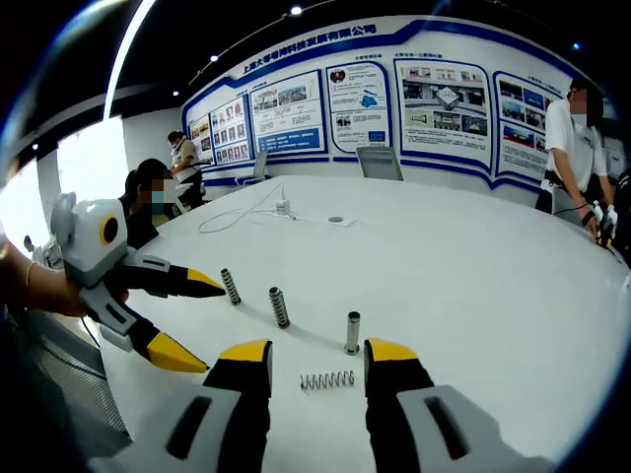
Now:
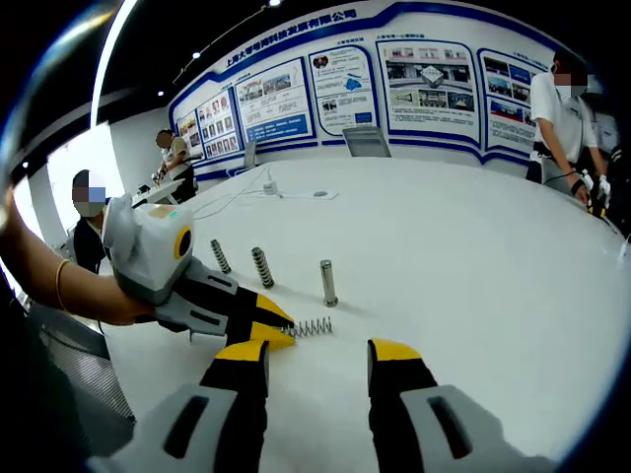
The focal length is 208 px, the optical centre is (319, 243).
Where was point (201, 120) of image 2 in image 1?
[214, 125]
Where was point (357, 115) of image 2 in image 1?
[370, 133]
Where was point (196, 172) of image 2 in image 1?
[205, 177]
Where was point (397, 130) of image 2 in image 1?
[410, 151]
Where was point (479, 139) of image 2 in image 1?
[490, 164]
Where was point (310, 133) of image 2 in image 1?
[322, 148]
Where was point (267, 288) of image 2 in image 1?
[282, 327]
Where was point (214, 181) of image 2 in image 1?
[222, 189]
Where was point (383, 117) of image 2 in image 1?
[396, 137]
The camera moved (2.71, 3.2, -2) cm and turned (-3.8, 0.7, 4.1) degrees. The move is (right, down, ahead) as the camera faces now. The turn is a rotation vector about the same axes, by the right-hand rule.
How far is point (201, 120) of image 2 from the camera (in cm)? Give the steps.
Match in image 1: (214, 125)
Lens distortion: too large to triangulate
Estimated depth ≈ 280.0 cm
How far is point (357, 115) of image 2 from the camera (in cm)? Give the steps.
Match in image 1: (370, 133)
Lens distortion: too large to triangulate
Estimated depth ≈ 185.8 cm
